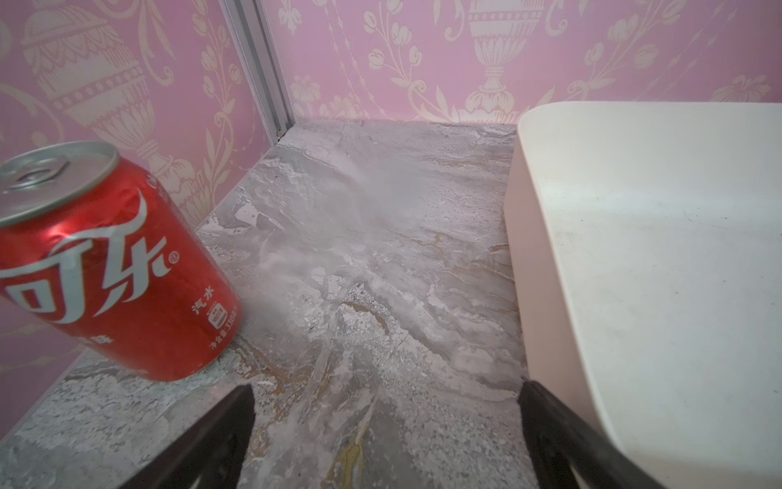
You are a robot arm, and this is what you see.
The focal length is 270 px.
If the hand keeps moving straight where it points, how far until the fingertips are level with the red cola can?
About 2.8 cm
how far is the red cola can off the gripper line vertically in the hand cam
Up: 3.2 cm
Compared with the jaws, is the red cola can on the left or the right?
Left
